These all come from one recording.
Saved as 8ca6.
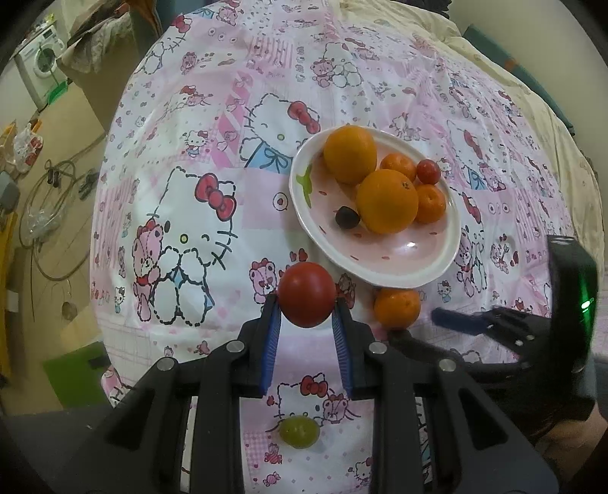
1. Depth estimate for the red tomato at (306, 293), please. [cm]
About 10.3 centimetres.
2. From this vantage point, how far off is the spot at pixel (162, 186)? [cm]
About 18.3 centimetres.
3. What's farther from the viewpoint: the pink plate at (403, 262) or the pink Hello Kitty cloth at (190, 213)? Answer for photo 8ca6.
The pink plate.
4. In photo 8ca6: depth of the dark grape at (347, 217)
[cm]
About 21.5 centimetres.
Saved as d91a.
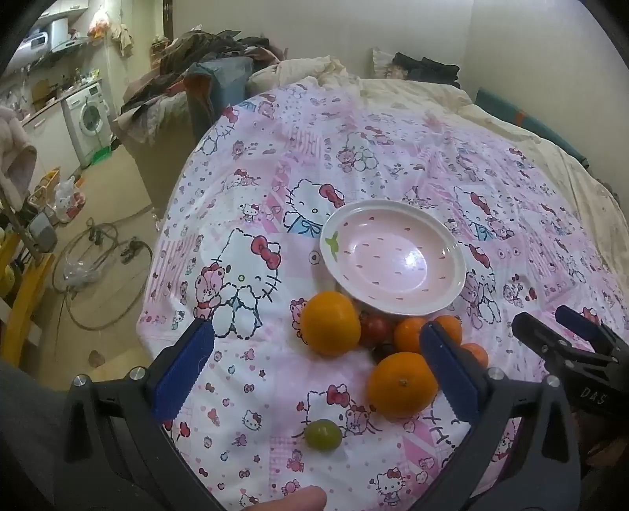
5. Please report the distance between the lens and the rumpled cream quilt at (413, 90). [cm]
About 103.4 centimetres.
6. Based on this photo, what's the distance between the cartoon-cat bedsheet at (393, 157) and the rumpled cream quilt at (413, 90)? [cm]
About 92.7 centimetres.
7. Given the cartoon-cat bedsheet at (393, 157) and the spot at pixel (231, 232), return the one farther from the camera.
The cartoon-cat bedsheet at (393, 157).
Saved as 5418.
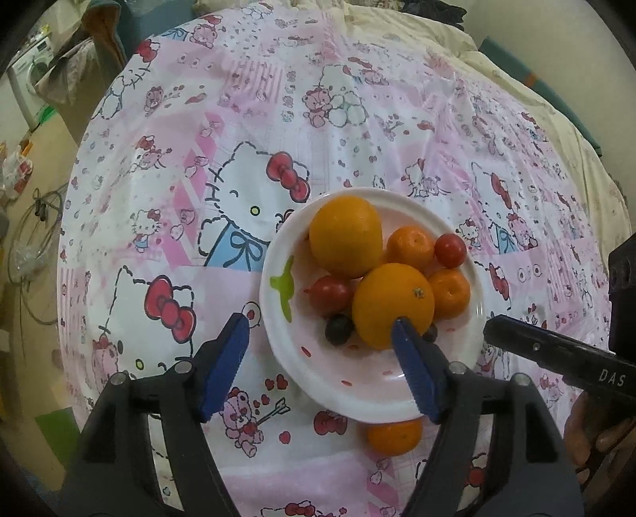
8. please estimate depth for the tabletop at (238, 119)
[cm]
About 23.1 centimetres.
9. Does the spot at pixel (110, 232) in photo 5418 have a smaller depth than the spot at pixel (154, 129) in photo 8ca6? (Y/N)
Y.
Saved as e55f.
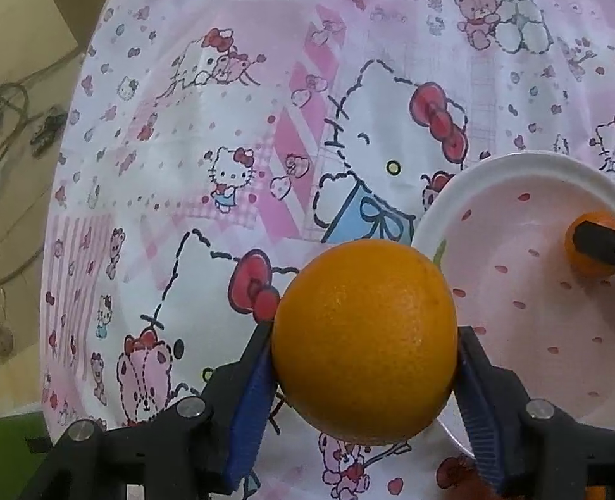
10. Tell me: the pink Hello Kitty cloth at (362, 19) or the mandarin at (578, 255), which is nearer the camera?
The mandarin.
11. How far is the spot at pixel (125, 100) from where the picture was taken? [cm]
About 25.1 centimetres.
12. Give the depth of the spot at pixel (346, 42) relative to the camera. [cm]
About 23.8 centimetres.
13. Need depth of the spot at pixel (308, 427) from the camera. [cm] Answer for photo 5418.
About 14.7 centimetres.
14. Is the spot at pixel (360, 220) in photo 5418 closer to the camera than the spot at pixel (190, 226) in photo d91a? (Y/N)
Y.
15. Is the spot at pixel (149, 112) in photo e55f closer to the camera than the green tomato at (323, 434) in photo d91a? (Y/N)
N.
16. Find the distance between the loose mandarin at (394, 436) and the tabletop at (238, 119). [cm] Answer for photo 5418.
About 32.7 centimetres.
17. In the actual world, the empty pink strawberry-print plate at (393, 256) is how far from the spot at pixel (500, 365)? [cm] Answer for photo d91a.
About 20.7 centimetres.
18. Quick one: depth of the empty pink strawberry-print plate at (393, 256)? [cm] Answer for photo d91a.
About 32.2 centimetres.
